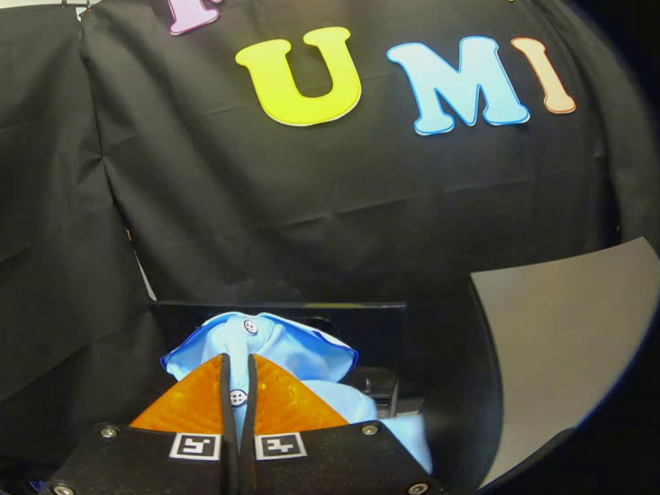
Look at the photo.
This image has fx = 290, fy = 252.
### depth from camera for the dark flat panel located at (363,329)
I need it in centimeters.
34.4

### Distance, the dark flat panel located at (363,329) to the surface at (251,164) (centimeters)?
61.0

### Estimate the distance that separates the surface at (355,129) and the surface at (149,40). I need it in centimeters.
70.9

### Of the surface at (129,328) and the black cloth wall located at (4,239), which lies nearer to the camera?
black cloth wall located at (4,239)

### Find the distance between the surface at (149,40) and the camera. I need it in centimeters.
55.0

